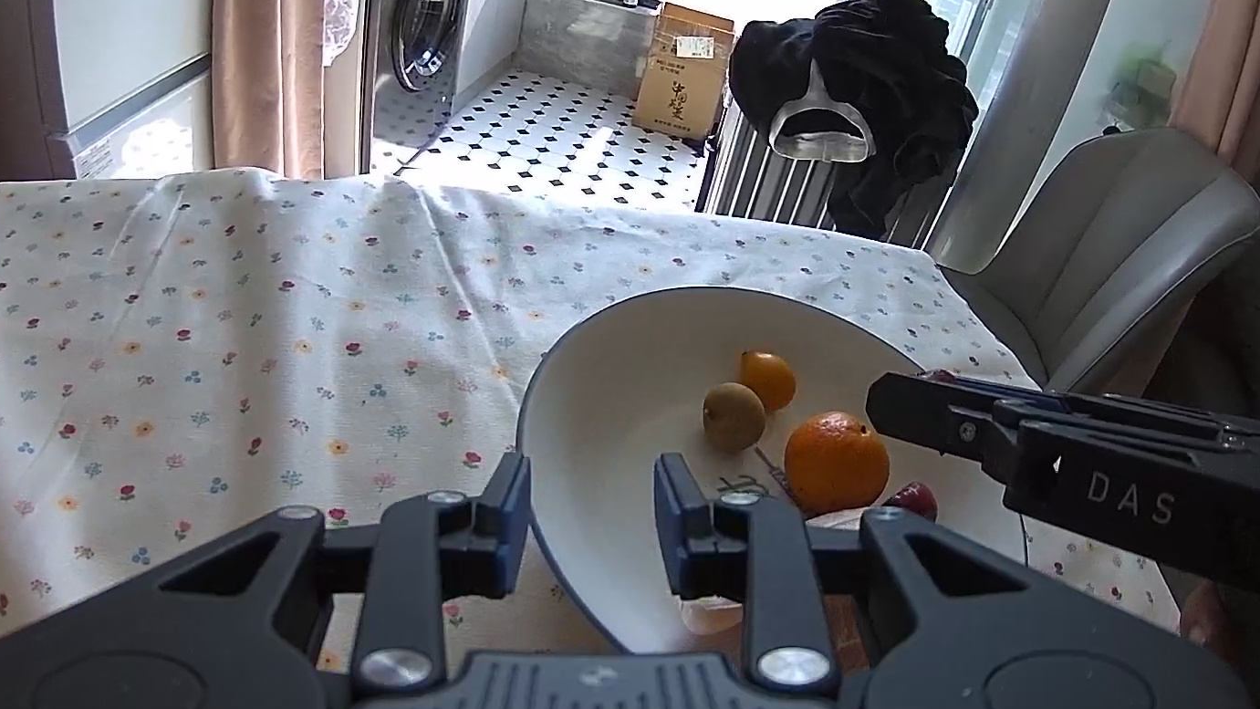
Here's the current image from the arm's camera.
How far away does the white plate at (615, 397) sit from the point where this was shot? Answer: 268mm
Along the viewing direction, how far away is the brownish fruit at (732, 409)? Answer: 266mm
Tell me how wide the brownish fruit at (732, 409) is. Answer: 26mm
